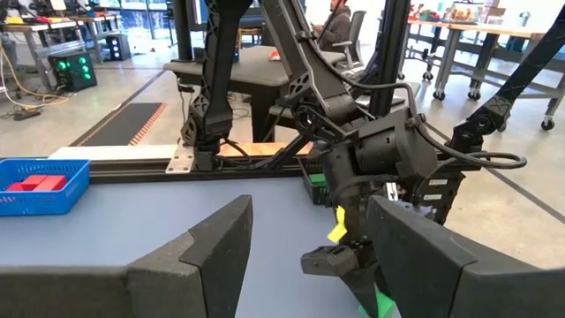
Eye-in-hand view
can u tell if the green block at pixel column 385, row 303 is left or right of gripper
right
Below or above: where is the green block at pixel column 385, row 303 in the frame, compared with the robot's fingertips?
below
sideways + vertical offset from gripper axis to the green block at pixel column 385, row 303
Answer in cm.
11.0 cm right; 22.0 cm down
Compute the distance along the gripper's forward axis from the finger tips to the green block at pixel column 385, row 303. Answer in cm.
16.6 cm
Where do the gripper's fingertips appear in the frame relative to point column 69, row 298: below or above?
above
